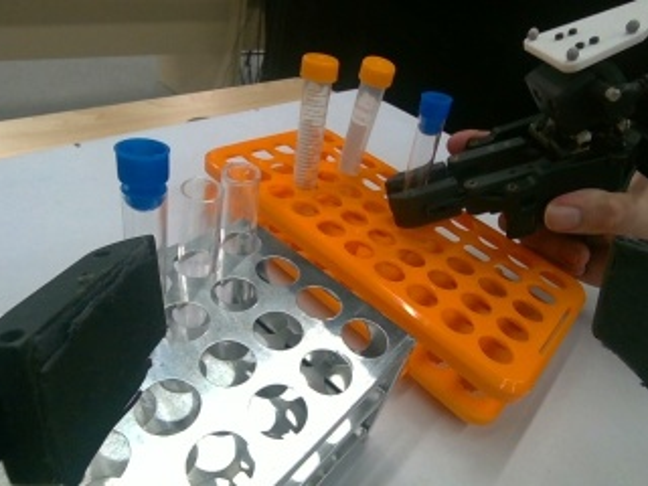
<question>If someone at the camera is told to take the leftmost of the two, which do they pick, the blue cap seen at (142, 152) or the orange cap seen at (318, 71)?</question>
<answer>the blue cap</answer>
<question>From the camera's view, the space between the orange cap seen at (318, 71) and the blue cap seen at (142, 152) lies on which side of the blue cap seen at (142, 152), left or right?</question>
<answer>right</answer>
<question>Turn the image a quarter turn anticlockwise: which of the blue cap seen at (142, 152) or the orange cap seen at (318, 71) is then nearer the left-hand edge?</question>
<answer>the orange cap</answer>
